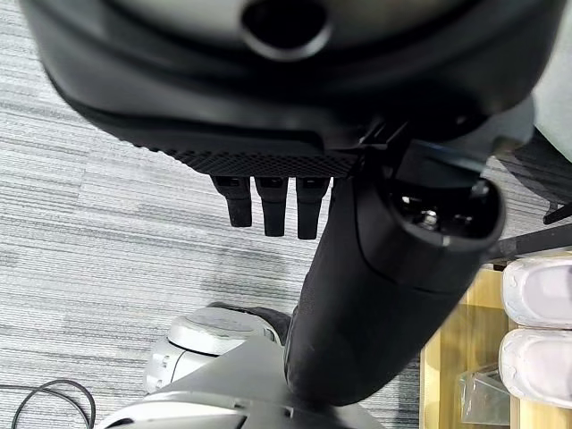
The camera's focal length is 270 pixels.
Query: the depth at the point at (298, 161) in mm? Tell me briefly.
Result: 77 millimetres from the camera.
Query: Guess how far the point at (454, 400) is from the lens. (Unit: mm) Tell me briefly.
Result: Somewhere near 440 millimetres.
Query: please estimate depth for the point at (26, 214)
(Unit: mm) Tell me briefly.
Result: Somewhere near 454 millimetres.
Query: How far is the point at (384, 222) from where the picture was taken in mm? Tell me briefly.
Result: 50 millimetres.
